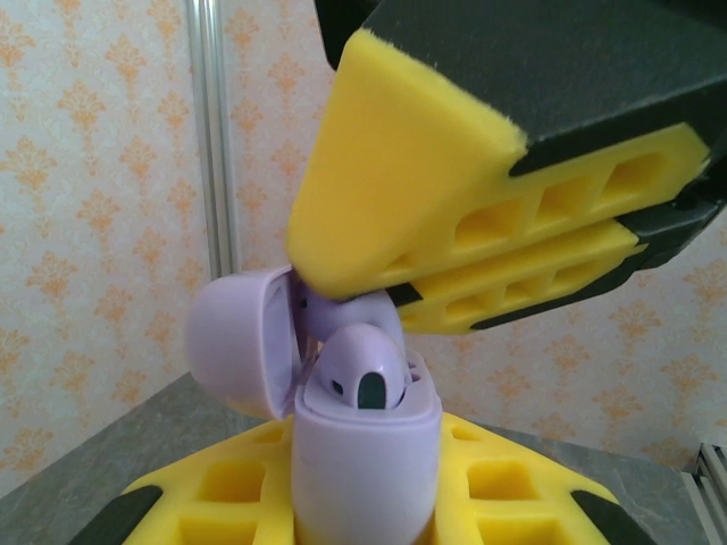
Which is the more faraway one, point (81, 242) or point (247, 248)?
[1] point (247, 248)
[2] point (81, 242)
1
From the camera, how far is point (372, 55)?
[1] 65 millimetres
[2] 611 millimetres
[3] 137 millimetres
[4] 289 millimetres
1
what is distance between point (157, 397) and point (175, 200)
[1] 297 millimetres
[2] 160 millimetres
1
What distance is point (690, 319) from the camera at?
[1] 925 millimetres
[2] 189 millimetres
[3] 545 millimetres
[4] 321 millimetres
3
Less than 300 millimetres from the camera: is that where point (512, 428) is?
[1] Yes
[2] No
2
